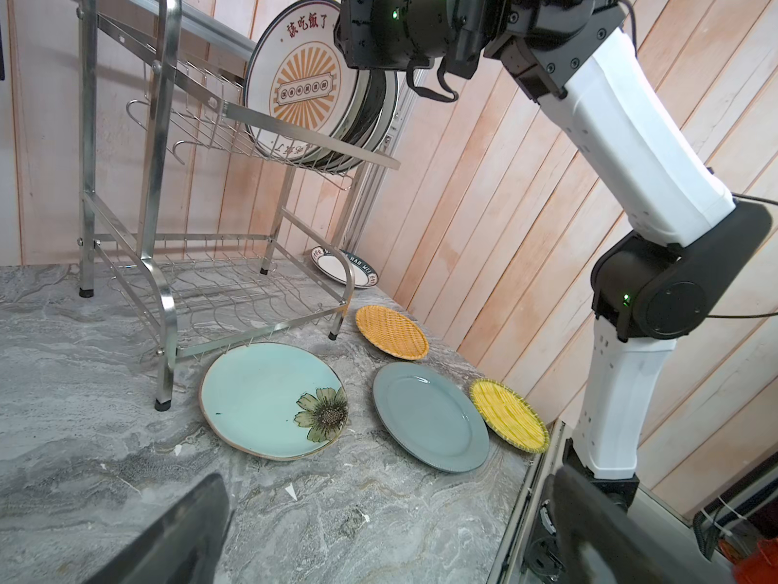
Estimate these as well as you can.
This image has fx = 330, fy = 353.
Prompt: How far ahead of your fingertips is the pale green plate seen at 257,380, counting only the way the gripper faces?
Response: 30.4 centimetres

Prompt: Measure the sideways offset of the pale green plate seen at 257,380 from the jaws.
Response: 18.8 centimetres left

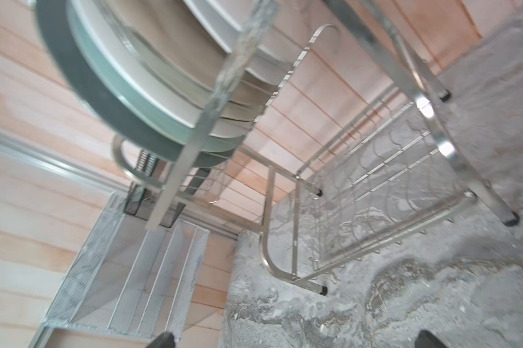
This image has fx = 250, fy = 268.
Prompt: How far ahead of your fingertips is the dish rack seen at 402,181, counting only the way the gripper faces?
Response: 34.2 centimetres

Prompt: Measure the sideways offset of the dish rack seen at 402,181 from the jaws.
Response: 18.2 centimetres right

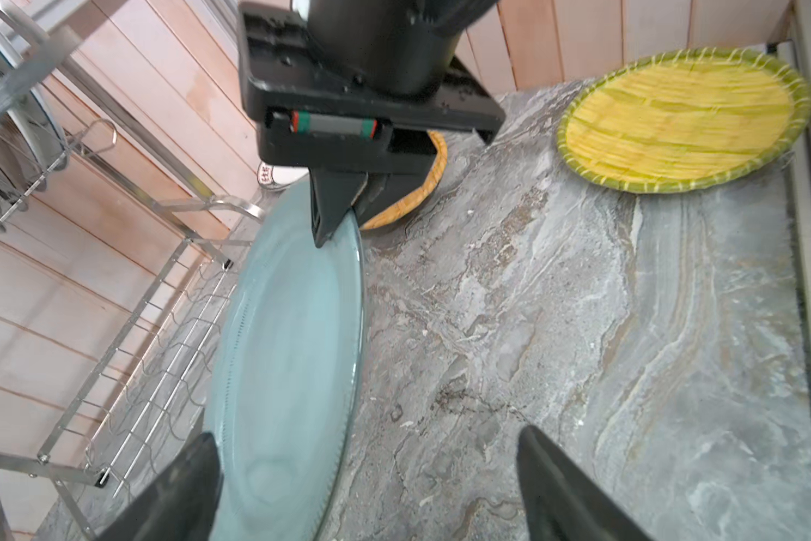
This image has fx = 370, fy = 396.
Prompt: How far ahead of your fingertips is the yellow woven plate seen at 684,121, counting only the way the gripper faces?
Response: 29.0 centimetres

Prompt: Measure the sideways offset of the yellow woven plate seen at 684,121 from the jaws.
Response: 29.7 centimetres right

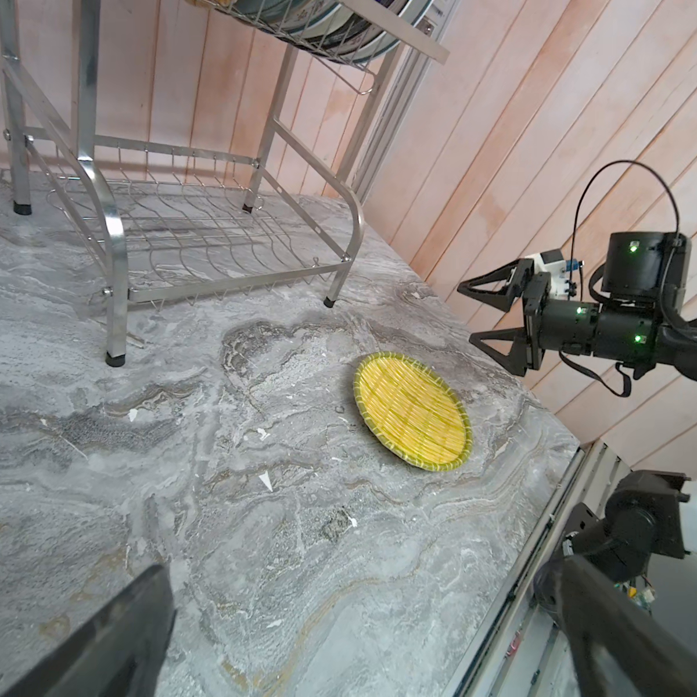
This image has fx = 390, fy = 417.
Prompt: How far ahead of your fingertips is the yellow woven plate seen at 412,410, counting only the way the gripper faces?
Response: 37.0 centimetres

Prompt: Measure the sideways offset of the yellow woven plate from the jaws.
Response: 6.2 centimetres right

